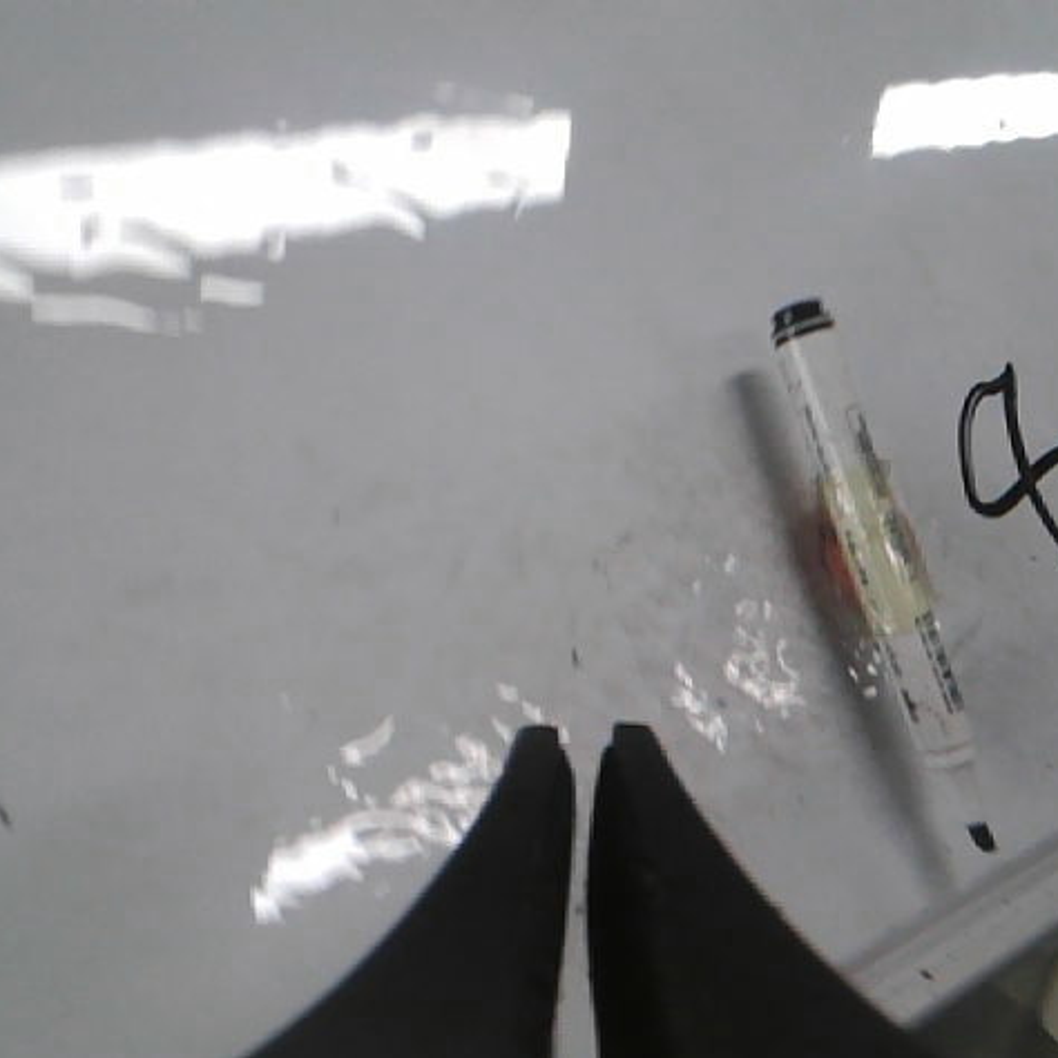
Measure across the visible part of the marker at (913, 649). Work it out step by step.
Real size ≈ 14.6 cm
Edges: (792, 304), (984, 851)
Size in pixels = √((984 - 792)² + (851 - 304)²) = 580 px
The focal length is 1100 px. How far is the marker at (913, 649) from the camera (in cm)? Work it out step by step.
Distance from the camera = focal length × real size / size in pixels = 1100 × 14.6 / 580 = 27.7 cm
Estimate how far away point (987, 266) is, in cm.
34.7
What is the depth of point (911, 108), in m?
0.349
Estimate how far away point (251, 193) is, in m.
0.242
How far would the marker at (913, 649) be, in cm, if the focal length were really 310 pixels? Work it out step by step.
Distance from the camera = focal length × real size / size in pixels = 310 × 14.6 / 580 = 7.8 cm
